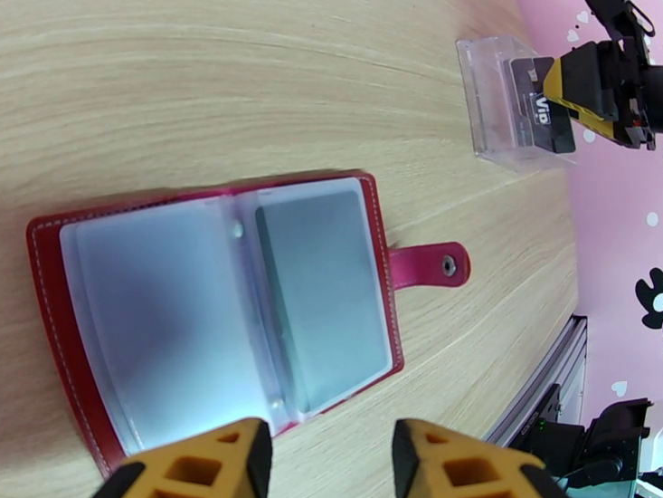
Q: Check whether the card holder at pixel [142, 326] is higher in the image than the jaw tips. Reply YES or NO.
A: YES.
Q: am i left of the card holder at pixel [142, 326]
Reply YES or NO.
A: NO.
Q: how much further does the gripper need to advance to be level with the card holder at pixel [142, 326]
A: 29 mm.
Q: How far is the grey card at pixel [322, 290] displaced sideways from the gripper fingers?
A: Left: 3 mm.
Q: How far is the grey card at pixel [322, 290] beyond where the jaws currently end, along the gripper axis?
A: 74 mm.
